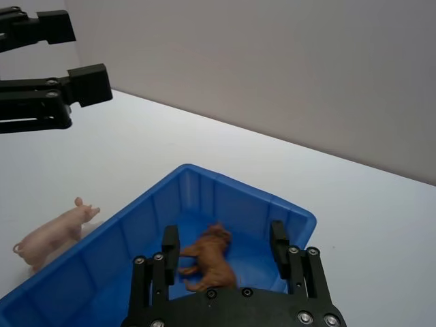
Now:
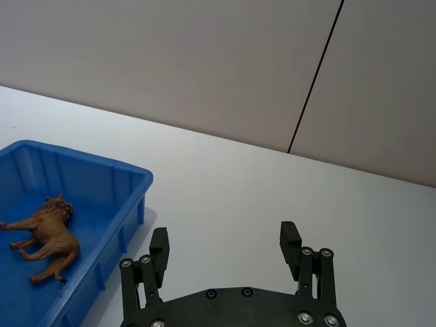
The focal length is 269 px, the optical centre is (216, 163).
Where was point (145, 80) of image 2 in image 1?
[293, 100]
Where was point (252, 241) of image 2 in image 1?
out of view
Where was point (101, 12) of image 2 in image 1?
[257, 33]
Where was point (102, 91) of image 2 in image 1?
[246, 110]
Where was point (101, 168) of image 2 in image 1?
[258, 202]
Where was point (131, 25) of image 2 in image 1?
[286, 44]
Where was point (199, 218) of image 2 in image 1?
[359, 273]
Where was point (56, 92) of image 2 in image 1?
[203, 109]
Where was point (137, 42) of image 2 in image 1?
[291, 61]
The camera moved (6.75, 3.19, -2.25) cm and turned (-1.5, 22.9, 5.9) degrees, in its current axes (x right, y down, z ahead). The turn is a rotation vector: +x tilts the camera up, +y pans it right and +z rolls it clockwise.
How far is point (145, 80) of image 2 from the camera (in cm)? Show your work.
Match in image 1: (293, 100)
Lens distortion: small
Without the rotation = (293, 100) rotated by (1.5, -22.9, -5.9) degrees = (177, 92)
Shift in x = 177 - 145 = 32 px
Pixels from centre = 177 - 216 = -39 px
Depth = (focal length · move right - pixels from centre · move ahead) / shift = (269 · 6.75 - (-39) · (-2.25)) / 32 = (1815.75 - 87.75) / 32 = 1728 / 32 = 54.0 cm
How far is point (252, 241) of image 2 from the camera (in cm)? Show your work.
Match in image 1: out of view, so can't triangulate
Estimated depth ≈ 36.0 cm
